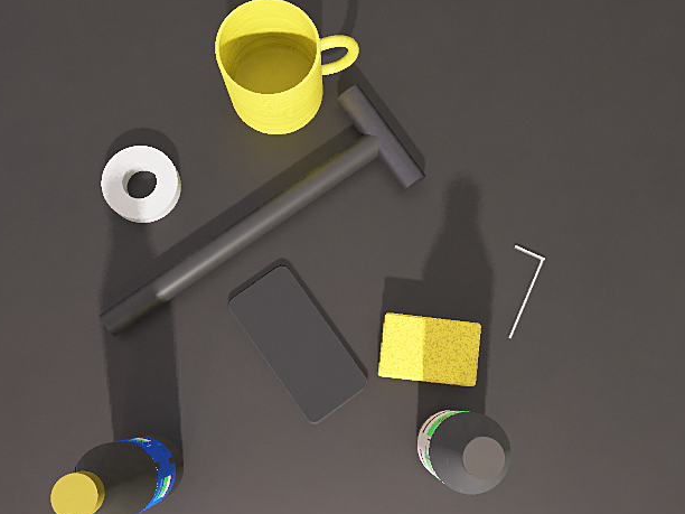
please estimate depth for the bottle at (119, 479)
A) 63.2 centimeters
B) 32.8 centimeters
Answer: A) 63.2 centimeters
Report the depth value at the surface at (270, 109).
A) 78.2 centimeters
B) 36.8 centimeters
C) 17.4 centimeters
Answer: A) 78.2 centimeters
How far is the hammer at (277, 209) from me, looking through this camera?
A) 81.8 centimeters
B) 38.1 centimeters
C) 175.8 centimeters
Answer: A) 81.8 centimeters
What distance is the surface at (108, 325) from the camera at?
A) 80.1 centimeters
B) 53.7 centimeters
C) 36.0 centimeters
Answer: A) 80.1 centimeters
